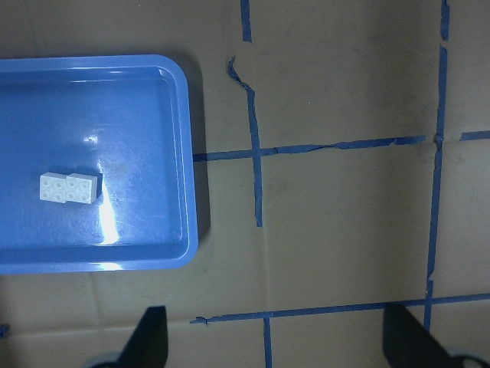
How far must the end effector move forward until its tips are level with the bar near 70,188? Around 11 in forward.
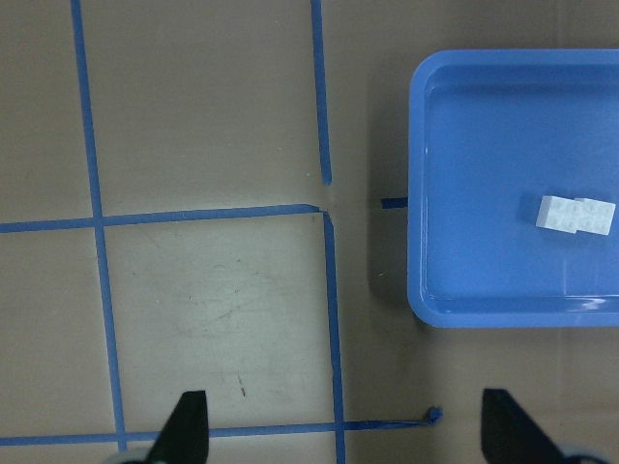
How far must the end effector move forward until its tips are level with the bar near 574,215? Around 11 in forward.
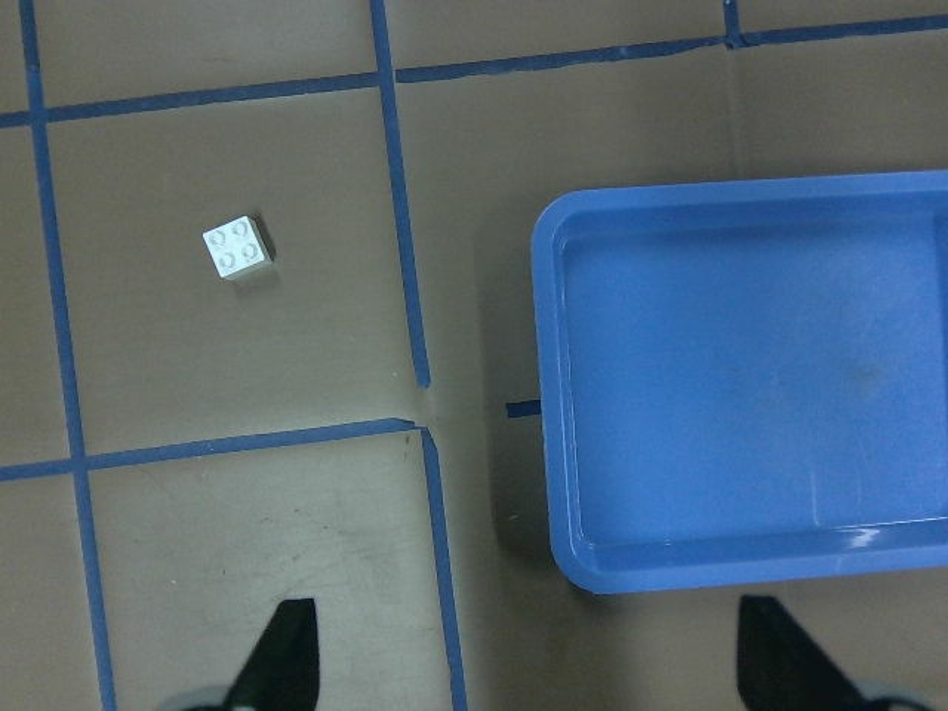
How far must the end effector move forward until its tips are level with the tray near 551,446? Around 11 in forward.
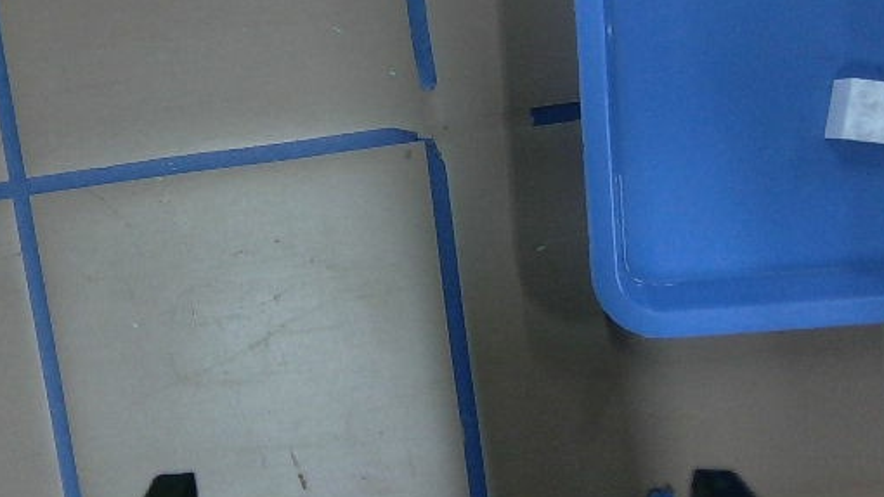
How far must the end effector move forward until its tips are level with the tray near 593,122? Around 10 in forward.
